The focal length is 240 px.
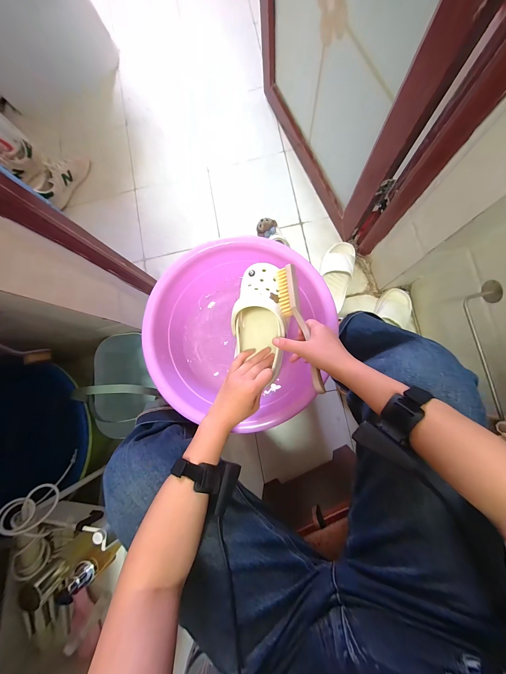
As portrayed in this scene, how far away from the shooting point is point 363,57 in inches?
18.86

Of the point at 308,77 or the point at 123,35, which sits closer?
the point at 308,77

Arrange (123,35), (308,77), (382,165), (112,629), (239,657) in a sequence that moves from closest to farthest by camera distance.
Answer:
(112,629)
(239,657)
(382,165)
(308,77)
(123,35)

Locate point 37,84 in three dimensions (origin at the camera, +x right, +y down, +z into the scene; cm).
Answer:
(-89.9, -105.1, 100.4)

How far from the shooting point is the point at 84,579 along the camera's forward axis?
16.97 inches

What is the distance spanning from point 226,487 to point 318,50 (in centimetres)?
97.3

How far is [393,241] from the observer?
67.2 centimetres

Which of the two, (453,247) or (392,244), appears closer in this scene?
(453,247)

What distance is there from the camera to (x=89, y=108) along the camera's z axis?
1.044 metres

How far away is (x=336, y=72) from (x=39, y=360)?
1.005 m

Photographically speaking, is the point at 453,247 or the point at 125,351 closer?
the point at 453,247

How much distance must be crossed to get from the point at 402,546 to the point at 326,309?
39.1cm

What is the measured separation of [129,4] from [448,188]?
173.6 centimetres

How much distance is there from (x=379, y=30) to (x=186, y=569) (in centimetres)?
104.4

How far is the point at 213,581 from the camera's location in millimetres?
330

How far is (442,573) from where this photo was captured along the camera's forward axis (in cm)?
30.0

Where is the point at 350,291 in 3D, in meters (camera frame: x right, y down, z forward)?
(0.335, -0.156, 0.829)

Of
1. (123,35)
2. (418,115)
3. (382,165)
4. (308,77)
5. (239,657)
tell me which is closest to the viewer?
(239,657)

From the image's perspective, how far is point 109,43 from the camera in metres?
1.018

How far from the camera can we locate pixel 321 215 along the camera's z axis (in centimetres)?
86.0

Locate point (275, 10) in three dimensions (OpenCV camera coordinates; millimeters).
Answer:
(64, -926, 683)

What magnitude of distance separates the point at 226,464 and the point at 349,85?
0.828 meters

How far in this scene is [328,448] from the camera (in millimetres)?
764
